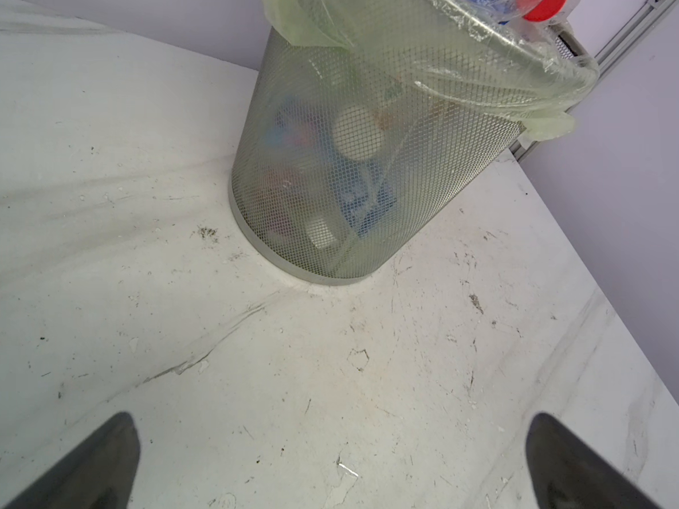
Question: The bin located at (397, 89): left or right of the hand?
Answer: right

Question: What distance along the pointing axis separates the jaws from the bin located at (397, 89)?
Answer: 19.7 cm

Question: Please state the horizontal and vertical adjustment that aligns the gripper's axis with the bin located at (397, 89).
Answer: 3.9 cm right; 4.4 cm up

